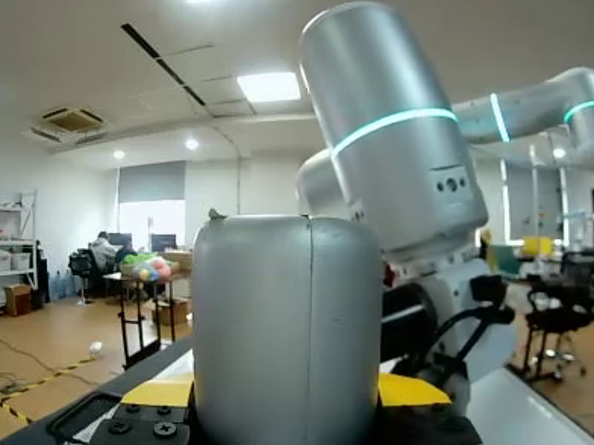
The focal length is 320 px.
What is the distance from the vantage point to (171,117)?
3.84m

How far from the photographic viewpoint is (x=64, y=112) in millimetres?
2986

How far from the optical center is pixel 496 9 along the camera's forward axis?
162.6cm

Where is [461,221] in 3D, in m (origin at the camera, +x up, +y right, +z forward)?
(0.001, 0.095, 0.169)

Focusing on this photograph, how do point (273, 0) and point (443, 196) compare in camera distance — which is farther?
point (273, 0)

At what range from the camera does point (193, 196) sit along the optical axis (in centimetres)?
506.5

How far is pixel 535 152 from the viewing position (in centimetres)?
401.9

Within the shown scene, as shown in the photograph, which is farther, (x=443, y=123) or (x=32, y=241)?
(x=32, y=241)

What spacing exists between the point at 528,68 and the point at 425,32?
4.133 feet

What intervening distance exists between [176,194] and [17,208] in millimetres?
2700

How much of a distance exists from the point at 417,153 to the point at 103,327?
381.1 cm

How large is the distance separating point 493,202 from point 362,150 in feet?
17.29

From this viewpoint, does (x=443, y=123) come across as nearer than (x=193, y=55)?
Yes

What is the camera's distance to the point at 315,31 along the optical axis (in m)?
0.21

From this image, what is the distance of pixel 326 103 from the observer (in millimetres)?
211

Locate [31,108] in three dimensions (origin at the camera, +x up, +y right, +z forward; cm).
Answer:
(140.0, -309.6, 262.2)

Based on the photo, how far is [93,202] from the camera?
16.140 feet

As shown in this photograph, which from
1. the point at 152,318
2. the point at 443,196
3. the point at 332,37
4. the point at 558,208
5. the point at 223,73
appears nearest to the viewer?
the point at 443,196

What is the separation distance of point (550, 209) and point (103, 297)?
745.4cm

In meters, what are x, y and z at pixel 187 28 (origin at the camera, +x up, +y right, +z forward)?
(1.513, -0.832, 2.042)

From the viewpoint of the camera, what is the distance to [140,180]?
16.854ft

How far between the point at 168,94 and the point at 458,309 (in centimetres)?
369.3

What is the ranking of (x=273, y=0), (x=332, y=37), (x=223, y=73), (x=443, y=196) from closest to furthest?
(x=443, y=196), (x=332, y=37), (x=273, y=0), (x=223, y=73)
